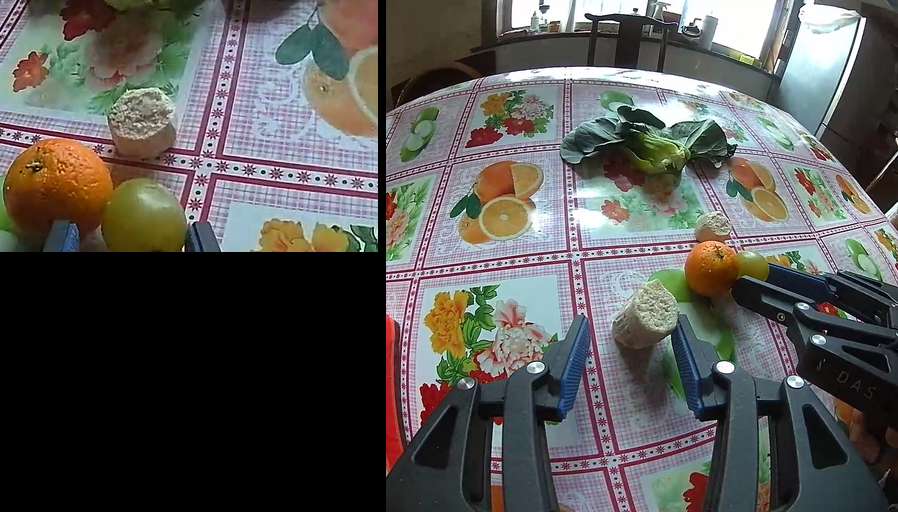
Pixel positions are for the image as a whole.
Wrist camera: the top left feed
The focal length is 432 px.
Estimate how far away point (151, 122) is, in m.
0.14
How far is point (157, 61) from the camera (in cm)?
18.4
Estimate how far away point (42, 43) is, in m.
0.21
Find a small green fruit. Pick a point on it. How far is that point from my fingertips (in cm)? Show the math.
Where the fingertips would meet: pixel (131, 240), depth: about 12.9 cm
Small green fruit: pixel (142, 219), depth: about 12.0 cm
Forward = object depth - fingertip depth = 12.0 - 12.9 = -0.9 cm
Right of the fingertips: about 0.3 cm
Down from the fingertips: about -0.9 cm
Straight-line distance = sqrt(forward^2 + right^2 + down^2) = sqrt((-0.9)^2 + 0.3^2 + (-0.9)^2) = 1.3 cm
